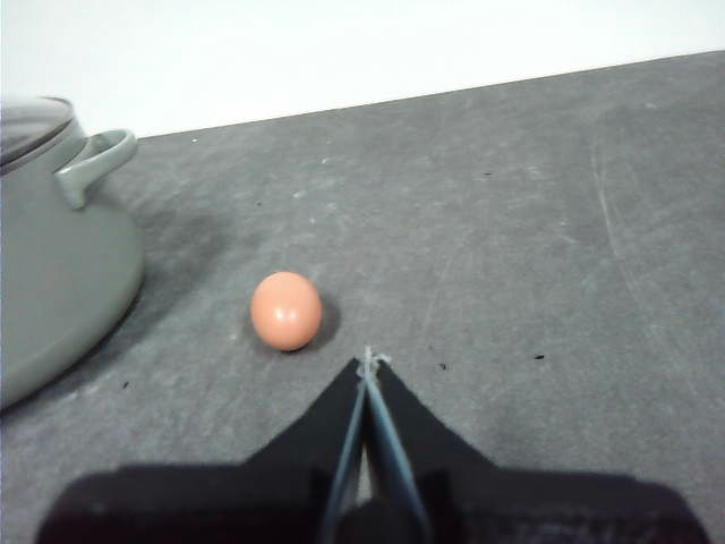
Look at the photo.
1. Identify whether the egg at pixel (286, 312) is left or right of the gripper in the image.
Left.
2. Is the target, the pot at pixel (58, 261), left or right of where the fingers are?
Left.
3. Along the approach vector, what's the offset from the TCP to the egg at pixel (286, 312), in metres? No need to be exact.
0.15 m.
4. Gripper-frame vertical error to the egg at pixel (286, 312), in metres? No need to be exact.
0.06 m down.
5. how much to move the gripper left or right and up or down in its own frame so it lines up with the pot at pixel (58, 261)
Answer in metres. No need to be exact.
0.18 m left / 0.03 m down.
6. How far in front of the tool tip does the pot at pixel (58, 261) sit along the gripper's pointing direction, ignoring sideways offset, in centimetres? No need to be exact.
16 cm.
